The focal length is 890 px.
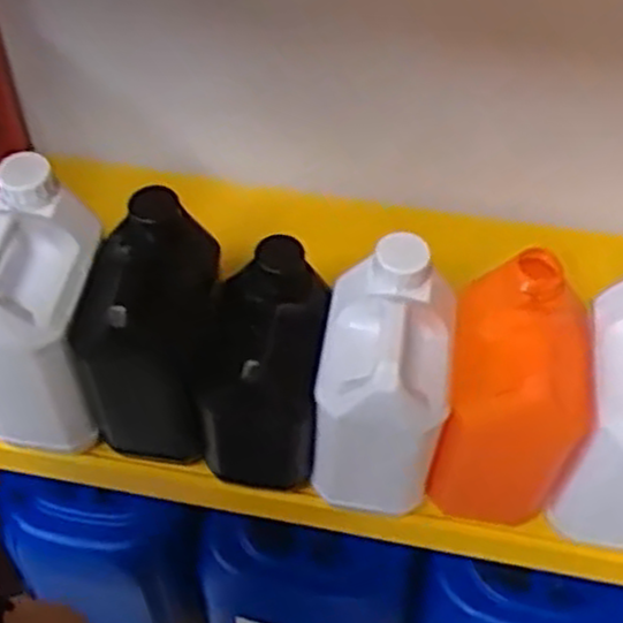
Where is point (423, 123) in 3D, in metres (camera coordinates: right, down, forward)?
(0.124, -0.209, 0.993)

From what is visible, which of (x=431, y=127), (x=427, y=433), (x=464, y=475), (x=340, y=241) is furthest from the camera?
(x=340, y=241)

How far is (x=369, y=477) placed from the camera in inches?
30.36

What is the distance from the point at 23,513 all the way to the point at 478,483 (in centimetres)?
61.7

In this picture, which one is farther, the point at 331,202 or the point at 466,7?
the point at 331,202

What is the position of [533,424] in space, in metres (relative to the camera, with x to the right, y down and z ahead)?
(0.166, 0.084, 0.666)

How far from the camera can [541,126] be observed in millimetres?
997

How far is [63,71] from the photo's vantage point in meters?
0.968

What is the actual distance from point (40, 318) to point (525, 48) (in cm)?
54.0

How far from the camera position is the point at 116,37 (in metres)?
0.899

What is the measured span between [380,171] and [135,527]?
1.734ft

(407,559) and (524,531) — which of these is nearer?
(524,531)

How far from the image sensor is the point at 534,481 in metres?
0.737

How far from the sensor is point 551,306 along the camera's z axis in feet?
2.293

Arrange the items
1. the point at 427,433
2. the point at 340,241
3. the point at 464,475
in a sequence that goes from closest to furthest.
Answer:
the point at 427,433 → the point at 464,475 → the point at 340,241

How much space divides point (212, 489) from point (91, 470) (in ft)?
0.404

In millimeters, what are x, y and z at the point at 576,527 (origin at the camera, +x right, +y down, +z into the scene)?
(231, 189, 780)

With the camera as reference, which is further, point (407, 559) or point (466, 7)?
point (407, 559)

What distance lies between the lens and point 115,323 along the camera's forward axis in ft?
2.192

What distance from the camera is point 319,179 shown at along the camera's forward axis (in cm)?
106.5

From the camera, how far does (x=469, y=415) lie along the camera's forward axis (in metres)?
0.682

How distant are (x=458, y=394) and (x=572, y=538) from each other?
0.203 meters

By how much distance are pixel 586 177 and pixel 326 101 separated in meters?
0.334
